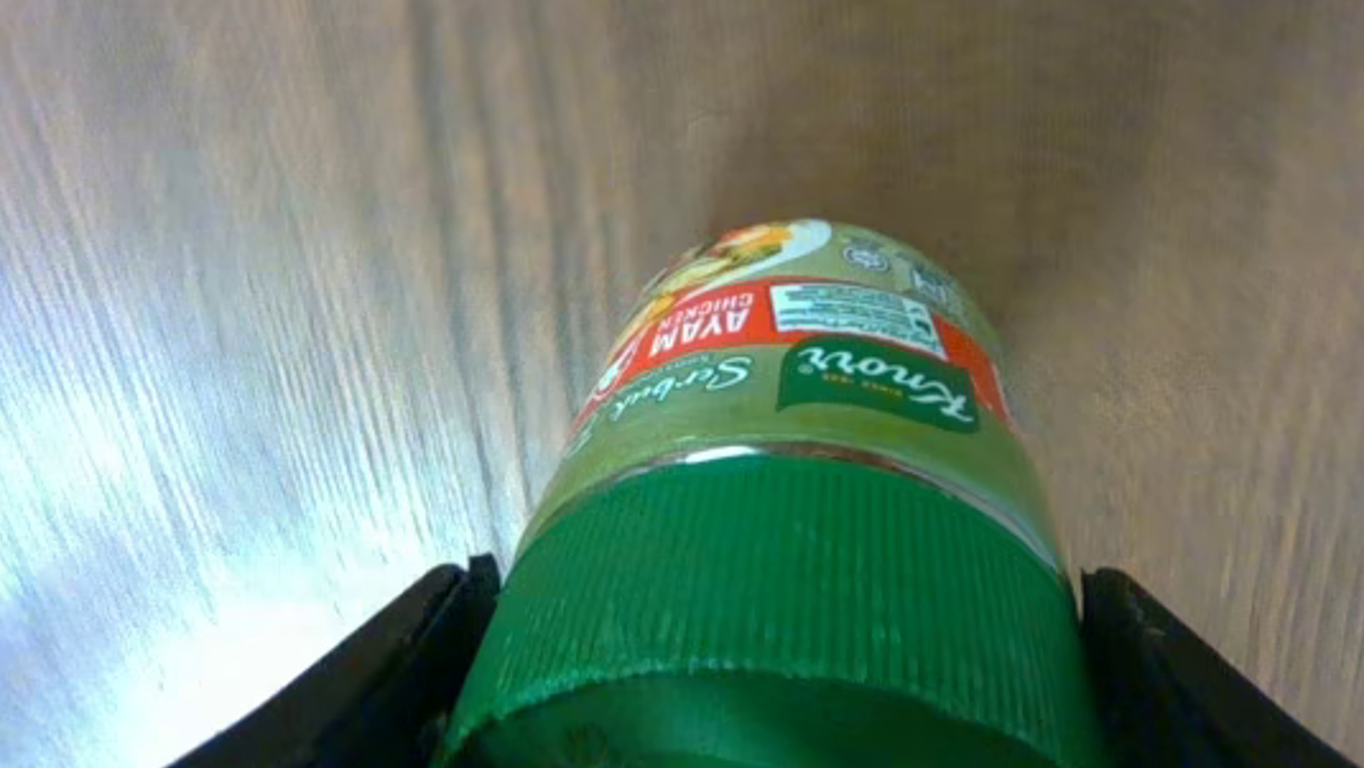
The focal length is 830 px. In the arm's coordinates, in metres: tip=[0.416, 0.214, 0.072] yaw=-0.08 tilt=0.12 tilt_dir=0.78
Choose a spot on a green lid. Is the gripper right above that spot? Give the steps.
Green lid: at (778, 618)
Where the gripper would land: (734, 360)
Gap right in the image ≈ 0.000 m
Gap up in the image ≈ 0.023 m (measured parallel to the ground, though from here the point appears below the landing spot)
Image right, in the arm's axes = (cos(yaw), sin(yaw)) = (cos(-0.08), sin(-0.08)) = (0.997, -0.080)
Image up, in the arm's axes = (-sin(yaw), cos(yaw)) = (0.080, 0.997)
Move = gap right × image right + gap up × image up = 0.000 × (0.997, -0.080) + 0.023 × (0.080, 0.997) = (0.002, 0.023) m
Target = tip + move = (0.416, 0.214) + (0.002, 0.023) = (0.418, 0.237) m
Length of the move = √(0.002² + 0.023²) = 0.023 m
Lined up (within 0.02 m)? 0.023 ≥ 0.02, so no
